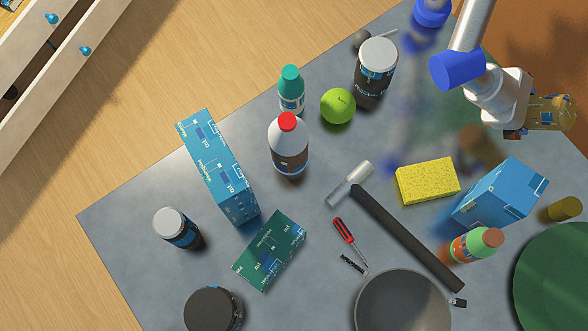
the box seen at 270,251 camera depth = 34.2 inches
depth at the plug seen at 458,302 = 35.5 inches
the box seen at 270,251–the plug seen at 458,302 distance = 13.6 inches
more remote of the surface at 487,12 and the surface at 302,119 = the surface at 302,119
